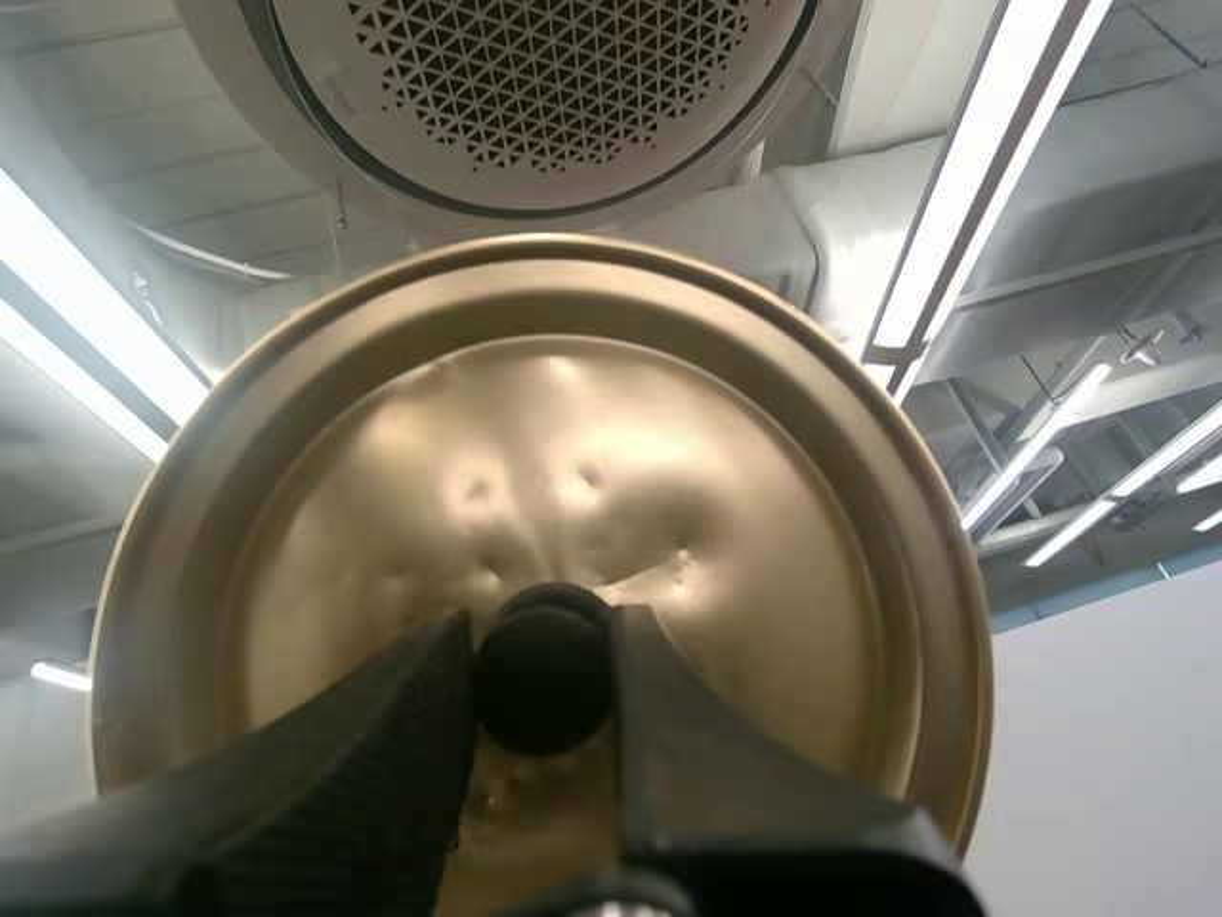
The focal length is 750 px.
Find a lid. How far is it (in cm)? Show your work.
Position in the image: (503, 415)
Edges: (139, 500), (972, 556)
Size in the image = sqrt((972 - 139)^2 + (556 - 500)^2) = 835 px
True size ≈ 15.8 cm
Depth = focal length * true size / size in the image = 750 * 15.8 / 835 = 14.2 cm
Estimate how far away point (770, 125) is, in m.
1.18
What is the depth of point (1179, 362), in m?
3.30
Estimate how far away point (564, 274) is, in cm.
14.5
